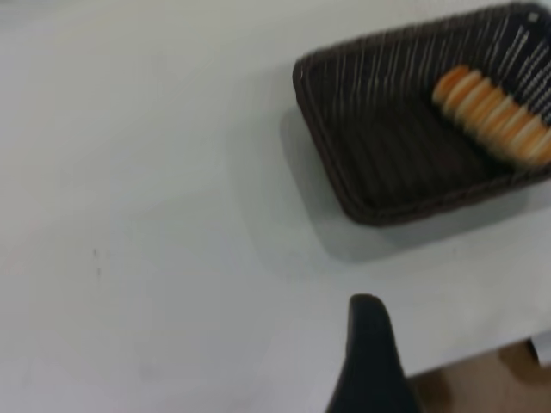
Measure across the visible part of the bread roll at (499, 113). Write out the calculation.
True span ≈ 6.0 cm
Edge pixels: (478, 143), (512, 97)
Apparent span = sqrt((512 - 478)^2 + (143 - 97)^2) = 57 px
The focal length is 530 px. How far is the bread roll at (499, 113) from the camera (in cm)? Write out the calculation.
Distance from the camera = focal length * true span / apparent span = 530 * 6.0 / 57 = 55.8 cm
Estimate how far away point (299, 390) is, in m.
0.492
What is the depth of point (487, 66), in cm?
61.8
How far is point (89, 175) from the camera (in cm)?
58.1
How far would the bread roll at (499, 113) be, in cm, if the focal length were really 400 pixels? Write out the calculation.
Distance from the camera = focal length * true span / apparent span = 400 * 6.0 / 57 = 42.1 cm
